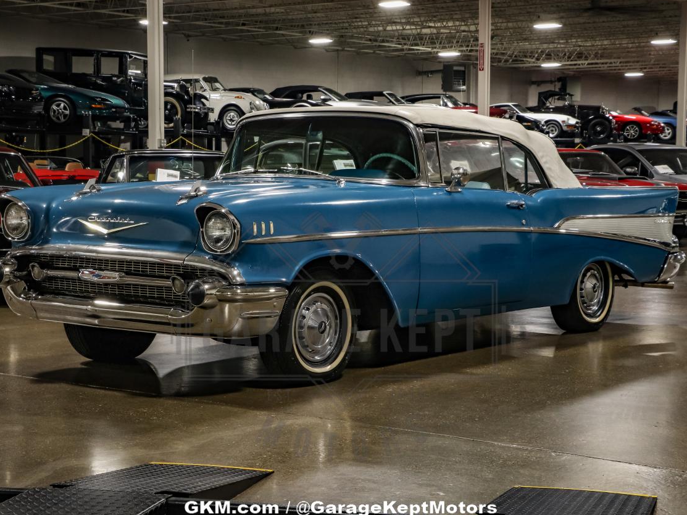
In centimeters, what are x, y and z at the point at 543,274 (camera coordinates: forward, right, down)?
(646, 136, 11)

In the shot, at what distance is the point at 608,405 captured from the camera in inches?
191

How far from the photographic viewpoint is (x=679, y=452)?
4.02 metres

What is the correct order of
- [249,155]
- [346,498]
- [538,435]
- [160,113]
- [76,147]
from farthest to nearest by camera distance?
[76,147] → [160,113] → [249,155] → [538,435] → [346,498]

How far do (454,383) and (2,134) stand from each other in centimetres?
1800

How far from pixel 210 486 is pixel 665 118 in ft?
94.3

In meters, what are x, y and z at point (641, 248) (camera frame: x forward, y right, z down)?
(7.14, 2.23, -0.06)

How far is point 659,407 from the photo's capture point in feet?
15.8

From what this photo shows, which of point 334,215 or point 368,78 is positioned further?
point 368,78

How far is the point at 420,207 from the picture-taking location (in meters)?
5.62

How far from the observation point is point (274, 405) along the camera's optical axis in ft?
15.8

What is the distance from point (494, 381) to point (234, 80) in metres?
30.3

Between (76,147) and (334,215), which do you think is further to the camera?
(76,147)

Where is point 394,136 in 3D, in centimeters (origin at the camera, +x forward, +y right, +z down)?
(589, 32, -75)

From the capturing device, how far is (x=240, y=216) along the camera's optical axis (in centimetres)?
478

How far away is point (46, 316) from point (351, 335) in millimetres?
1712

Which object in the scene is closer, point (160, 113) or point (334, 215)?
point (334, 215)

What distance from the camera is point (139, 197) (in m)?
5.21

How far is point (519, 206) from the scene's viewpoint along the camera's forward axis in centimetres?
630

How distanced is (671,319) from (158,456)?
5.19 metres

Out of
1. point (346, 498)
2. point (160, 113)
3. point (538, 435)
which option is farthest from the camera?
point (160, 113)

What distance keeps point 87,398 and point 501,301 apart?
2686mm

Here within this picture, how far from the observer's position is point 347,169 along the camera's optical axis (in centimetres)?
591
